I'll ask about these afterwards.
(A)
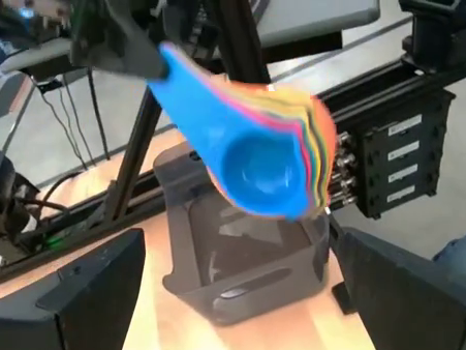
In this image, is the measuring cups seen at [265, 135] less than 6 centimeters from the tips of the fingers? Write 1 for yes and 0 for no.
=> 0
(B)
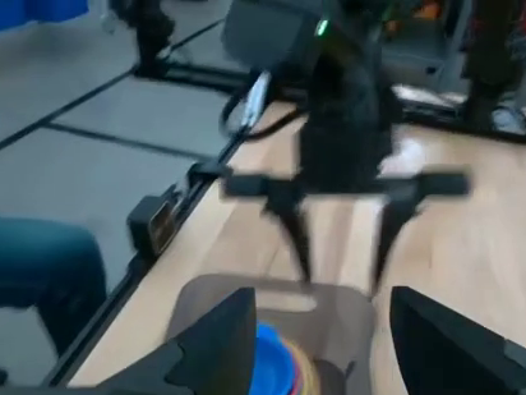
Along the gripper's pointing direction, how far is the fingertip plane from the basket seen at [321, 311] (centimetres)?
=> 23.3 centimeters or so.
